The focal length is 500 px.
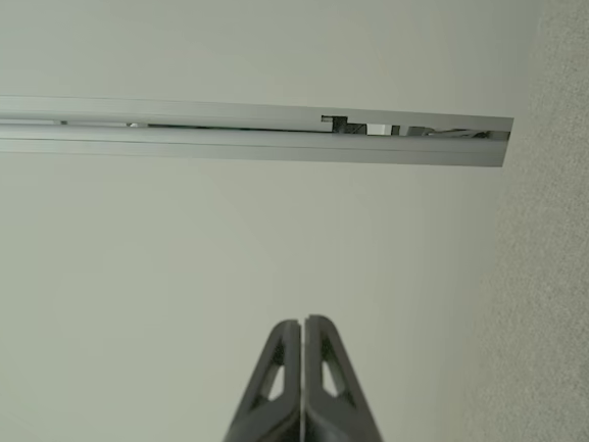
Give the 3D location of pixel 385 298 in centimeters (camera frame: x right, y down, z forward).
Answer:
(13.9, 11.7, 75.8)

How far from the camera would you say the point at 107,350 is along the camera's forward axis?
0.81 metres

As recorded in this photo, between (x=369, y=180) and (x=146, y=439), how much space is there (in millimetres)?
602

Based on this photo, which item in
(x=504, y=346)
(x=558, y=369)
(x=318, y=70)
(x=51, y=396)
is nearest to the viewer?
(x=558, y=369)

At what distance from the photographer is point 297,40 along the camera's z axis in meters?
0.64

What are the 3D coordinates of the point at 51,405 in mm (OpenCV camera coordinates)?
(-425, 321, 846)

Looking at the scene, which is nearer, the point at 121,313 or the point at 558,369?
the point at 558,369

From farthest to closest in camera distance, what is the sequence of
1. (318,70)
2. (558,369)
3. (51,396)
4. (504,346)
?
(51,396), (318,70), (504,346), (558,369)

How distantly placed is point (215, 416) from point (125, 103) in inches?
20.57

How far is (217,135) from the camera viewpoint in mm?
692

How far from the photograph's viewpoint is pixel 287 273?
2.466 feet

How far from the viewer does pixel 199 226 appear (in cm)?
73.3

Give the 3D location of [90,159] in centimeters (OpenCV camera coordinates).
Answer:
(-27.9, -8.3, 70.6)

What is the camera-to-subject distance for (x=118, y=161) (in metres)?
0.71

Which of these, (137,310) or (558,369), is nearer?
(558,369)

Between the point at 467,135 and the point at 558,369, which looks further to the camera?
the point at 467,135

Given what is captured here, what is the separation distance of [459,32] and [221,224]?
394mm

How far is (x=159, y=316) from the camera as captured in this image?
0.78 meters

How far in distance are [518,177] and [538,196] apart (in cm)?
4.4

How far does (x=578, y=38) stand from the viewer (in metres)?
0.28

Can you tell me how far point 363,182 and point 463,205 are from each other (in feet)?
0.47

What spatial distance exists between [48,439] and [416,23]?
2.947ft

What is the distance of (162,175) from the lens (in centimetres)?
71.0
